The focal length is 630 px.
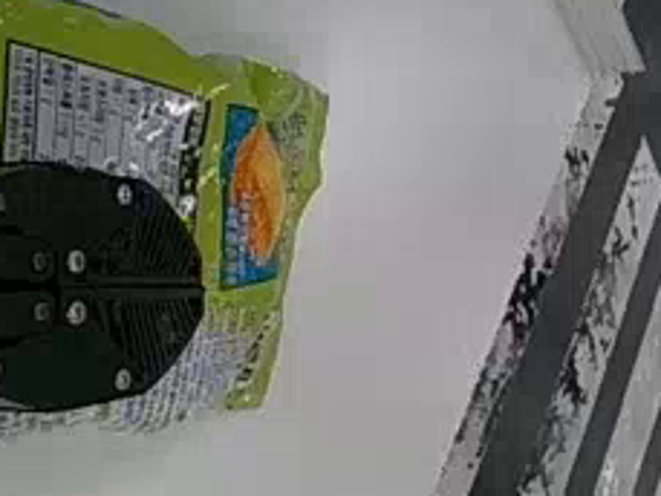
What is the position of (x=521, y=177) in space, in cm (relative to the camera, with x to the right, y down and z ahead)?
(15.7, -5.8, 50.6)

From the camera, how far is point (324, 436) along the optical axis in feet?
1.249

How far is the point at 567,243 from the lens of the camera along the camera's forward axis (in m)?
2.194

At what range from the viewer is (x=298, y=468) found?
36.9cm

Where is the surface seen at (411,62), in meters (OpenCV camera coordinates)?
(0.052, -0.118, 0.401)

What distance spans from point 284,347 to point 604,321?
8.102 feet

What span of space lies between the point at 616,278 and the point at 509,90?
91.79 inches

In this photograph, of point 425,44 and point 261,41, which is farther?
point 425,44

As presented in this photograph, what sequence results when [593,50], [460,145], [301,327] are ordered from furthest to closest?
[593,50] > [460,145] > [301,327]

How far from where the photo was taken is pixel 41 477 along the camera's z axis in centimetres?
27.0

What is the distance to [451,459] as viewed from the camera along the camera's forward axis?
5.939ft

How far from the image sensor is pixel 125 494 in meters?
0.296

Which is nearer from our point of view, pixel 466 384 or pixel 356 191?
pixel 356 191

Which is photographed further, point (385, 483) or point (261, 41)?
point (385, 483)

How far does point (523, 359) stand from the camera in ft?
6.762

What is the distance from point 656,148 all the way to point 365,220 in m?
2.744

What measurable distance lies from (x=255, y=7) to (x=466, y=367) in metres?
0.302

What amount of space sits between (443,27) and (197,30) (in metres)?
0.185

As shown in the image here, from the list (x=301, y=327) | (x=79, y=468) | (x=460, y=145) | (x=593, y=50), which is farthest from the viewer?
(x=593, y=50)

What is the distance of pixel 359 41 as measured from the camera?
14.56 inches

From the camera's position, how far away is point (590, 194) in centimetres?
227.4

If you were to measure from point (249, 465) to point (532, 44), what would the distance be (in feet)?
1.259

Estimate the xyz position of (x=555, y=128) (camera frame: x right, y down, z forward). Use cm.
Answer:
(19.7, -10.5, 53.8)
